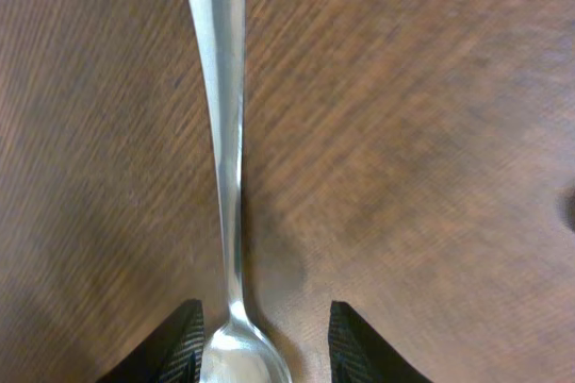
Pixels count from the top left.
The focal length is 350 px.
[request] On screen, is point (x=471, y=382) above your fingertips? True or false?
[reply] False
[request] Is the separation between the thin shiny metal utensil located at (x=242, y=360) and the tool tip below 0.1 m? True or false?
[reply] True
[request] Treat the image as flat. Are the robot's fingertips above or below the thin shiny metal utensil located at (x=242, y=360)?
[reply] Above
